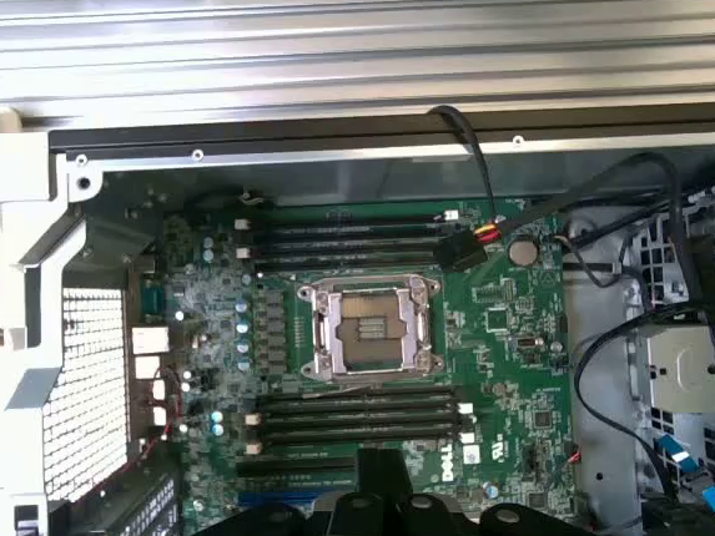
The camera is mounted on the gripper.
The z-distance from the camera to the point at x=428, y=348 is 35.4 centimetres.
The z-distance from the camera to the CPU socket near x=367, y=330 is 35.6 centimetres.
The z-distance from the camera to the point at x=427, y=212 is 36.2 centimetres.
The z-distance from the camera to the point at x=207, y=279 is 35.6 centimetres.
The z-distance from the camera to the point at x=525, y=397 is 35.8 centimetres.
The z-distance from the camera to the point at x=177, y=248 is 35.7 centimetres.
